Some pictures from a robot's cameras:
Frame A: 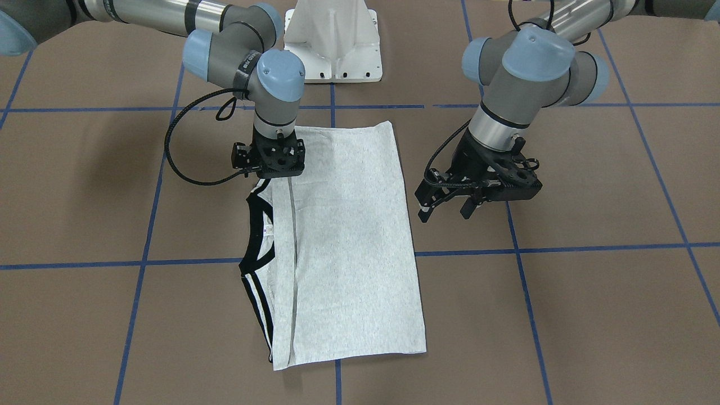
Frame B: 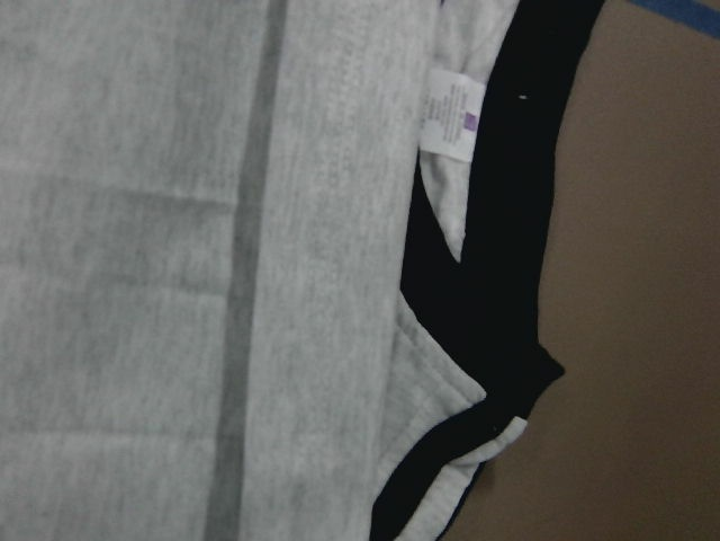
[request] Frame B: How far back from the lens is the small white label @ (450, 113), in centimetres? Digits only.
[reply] 15.7
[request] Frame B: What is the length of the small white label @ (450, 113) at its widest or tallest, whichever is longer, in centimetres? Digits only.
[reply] 2.5
